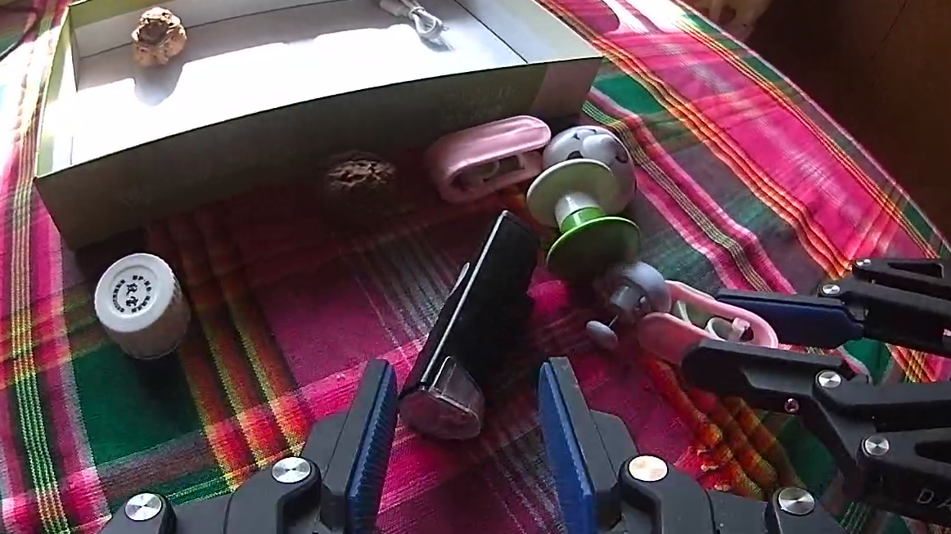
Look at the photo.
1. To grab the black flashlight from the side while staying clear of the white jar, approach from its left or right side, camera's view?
right
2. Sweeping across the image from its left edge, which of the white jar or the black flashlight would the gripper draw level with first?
the white jar
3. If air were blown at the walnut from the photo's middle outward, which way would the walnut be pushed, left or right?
left
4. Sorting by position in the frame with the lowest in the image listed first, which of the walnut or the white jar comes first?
the white jar
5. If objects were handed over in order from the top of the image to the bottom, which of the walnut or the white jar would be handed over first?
the walnut
